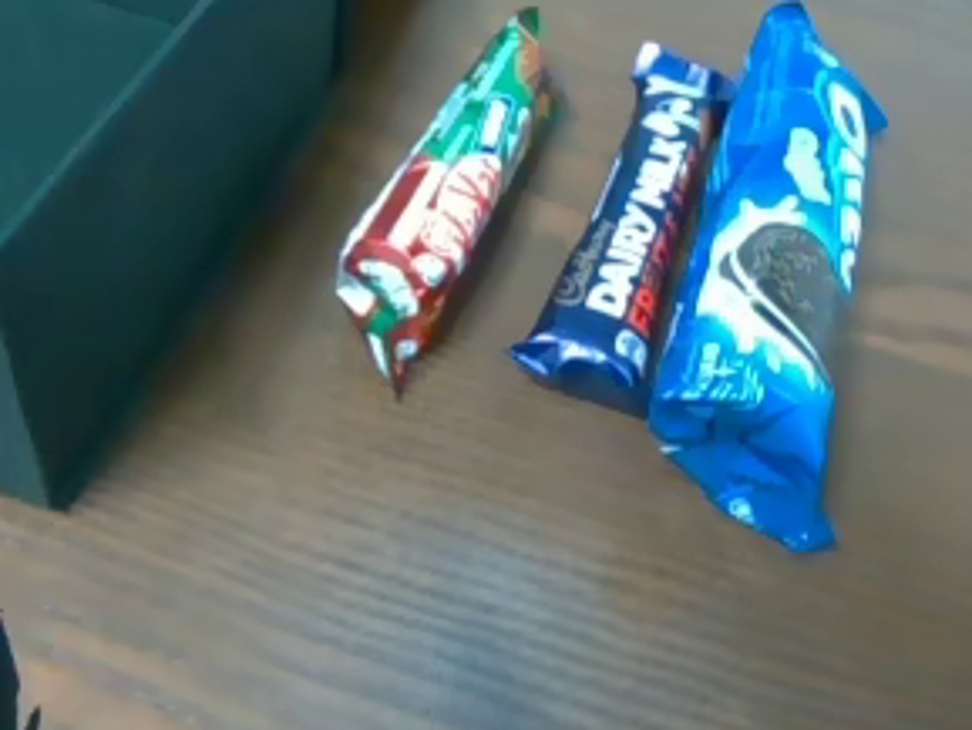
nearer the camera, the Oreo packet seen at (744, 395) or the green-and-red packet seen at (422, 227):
The Oreo packet
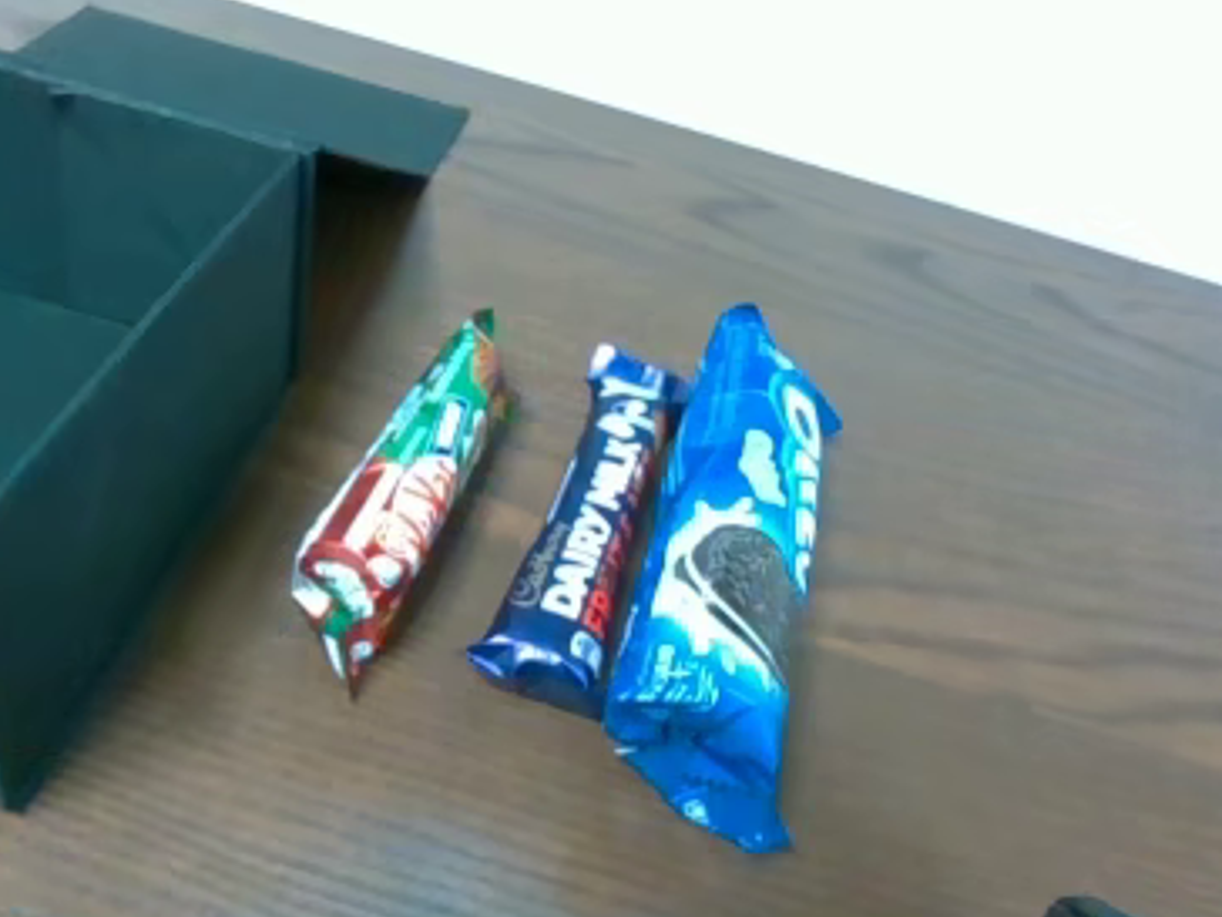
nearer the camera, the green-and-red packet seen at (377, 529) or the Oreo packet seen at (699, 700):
The Oreo packet
